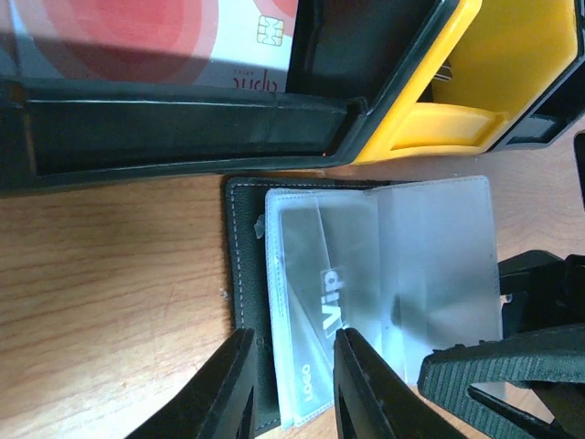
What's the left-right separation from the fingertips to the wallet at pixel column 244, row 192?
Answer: Left 2.0cm.
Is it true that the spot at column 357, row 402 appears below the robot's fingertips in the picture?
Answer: Yes.
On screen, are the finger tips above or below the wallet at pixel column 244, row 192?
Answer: Below.
